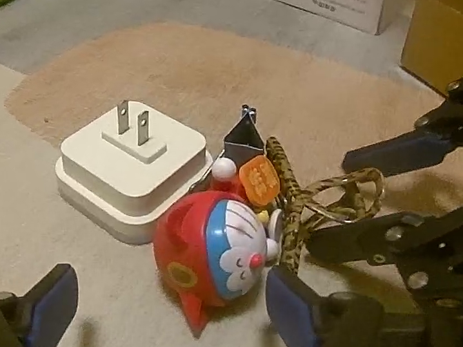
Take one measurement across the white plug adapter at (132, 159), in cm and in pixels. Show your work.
Actual size ≈ 6.4 cm
Endpoints: (87, 215), (167, 116)
Apparent size = √((167 - 87)² + (215 - 116)²) = 127 px
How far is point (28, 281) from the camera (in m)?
0.200
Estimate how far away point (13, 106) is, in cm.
29.6
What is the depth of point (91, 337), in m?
0.180
